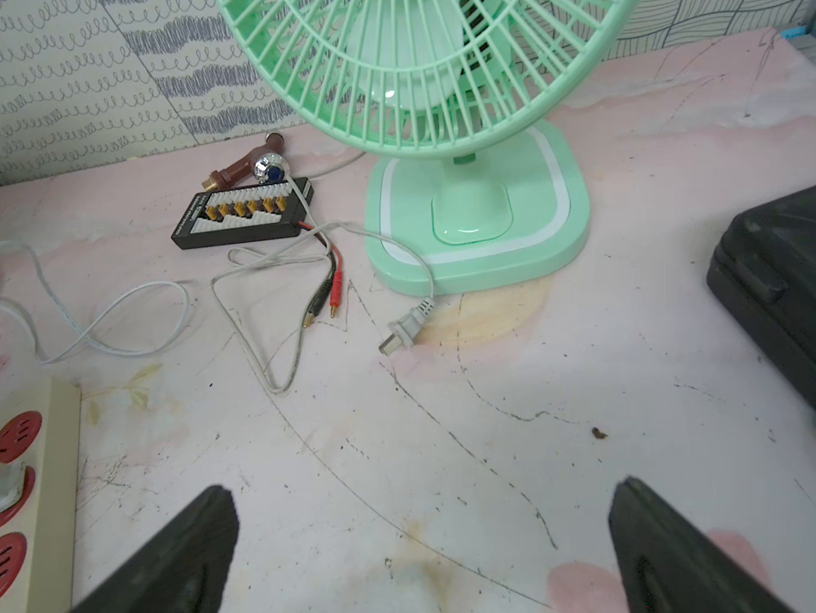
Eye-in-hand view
Where does the power strip at x=20, y=546 sit, left or right, with respect to the gripper?
Answer: left
how far till the fingertips are even with the power strip at x=20, y=546
In cm, please.
Answer: 8.7 centimetres
wrist view, fingers at the power strip at x=20, y=546, up or down?
Answer: down
